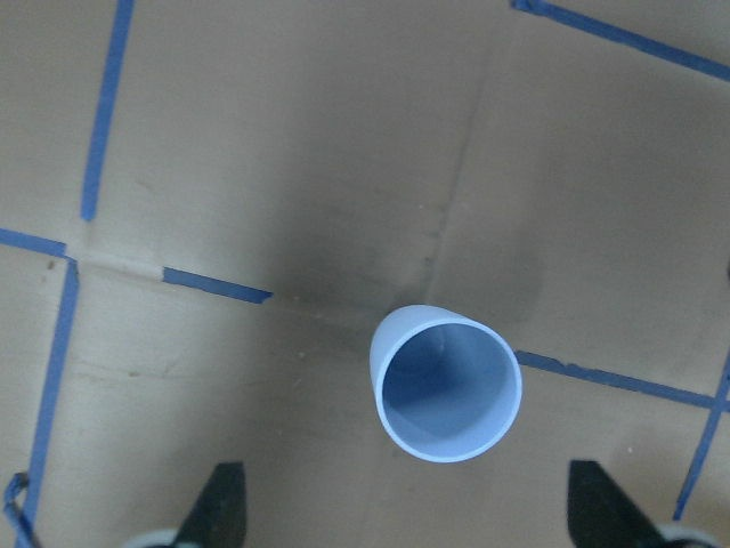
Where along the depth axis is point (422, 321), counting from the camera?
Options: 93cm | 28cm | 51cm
28cm
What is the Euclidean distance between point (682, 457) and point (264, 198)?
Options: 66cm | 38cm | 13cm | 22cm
38cm
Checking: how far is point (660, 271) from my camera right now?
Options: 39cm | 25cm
39cm
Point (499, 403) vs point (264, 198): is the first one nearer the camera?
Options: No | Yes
Yes
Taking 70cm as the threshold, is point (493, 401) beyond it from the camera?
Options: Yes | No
No
